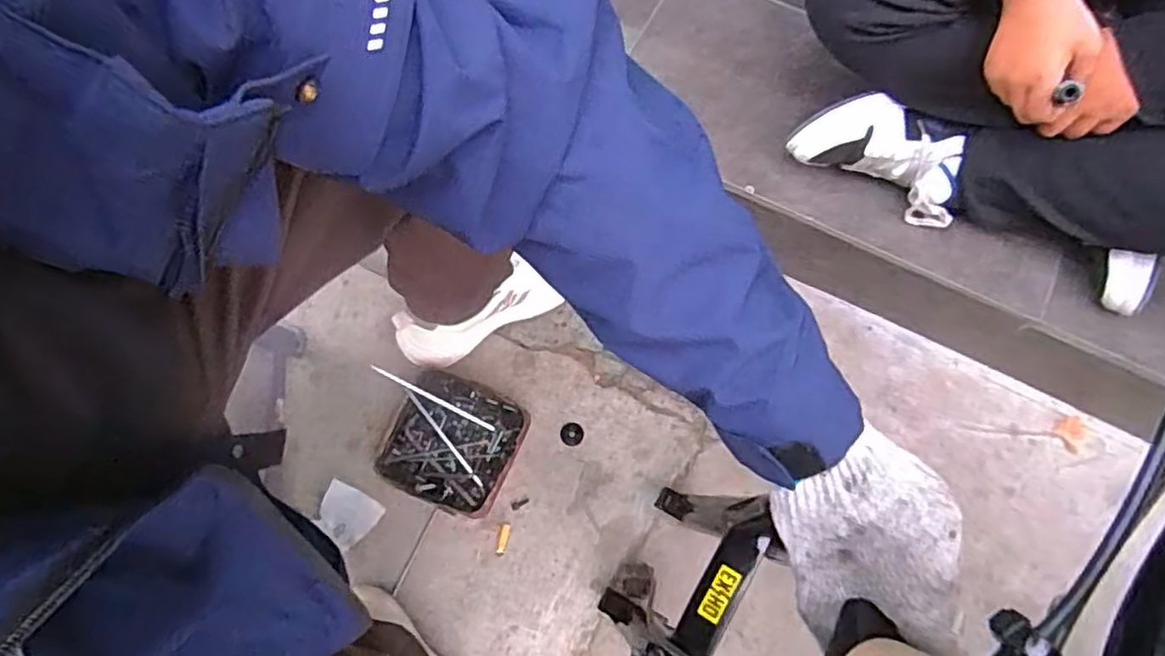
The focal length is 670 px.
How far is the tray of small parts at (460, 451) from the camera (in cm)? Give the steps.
Endpoints: (383, 442), (522, 441)
Real size ≈ 18.2 cm
Apparent size = sqrt((522 - 383)^2 + (442 - 441)^2) = 139 px
Distance from the camera = focal length * real size / apparent size = 670 * 18.2 / 139 = 87.7 cm
